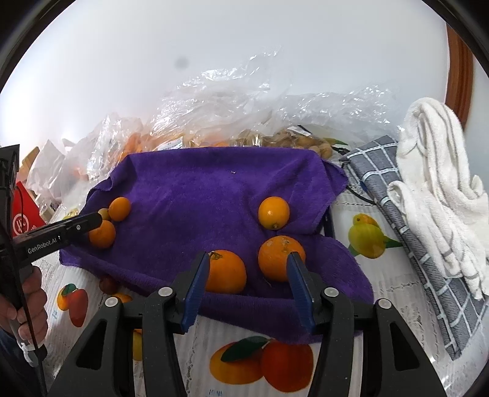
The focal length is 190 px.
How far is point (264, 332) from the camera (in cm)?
12.6
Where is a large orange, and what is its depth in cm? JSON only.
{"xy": [274, 251], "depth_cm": 15.0}
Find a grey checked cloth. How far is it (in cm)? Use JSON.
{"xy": [377, 178], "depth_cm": 19.9}
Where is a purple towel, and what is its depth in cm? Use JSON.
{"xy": [196, 200], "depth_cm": 23.9}
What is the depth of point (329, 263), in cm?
13.6
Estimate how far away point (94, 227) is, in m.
0.163
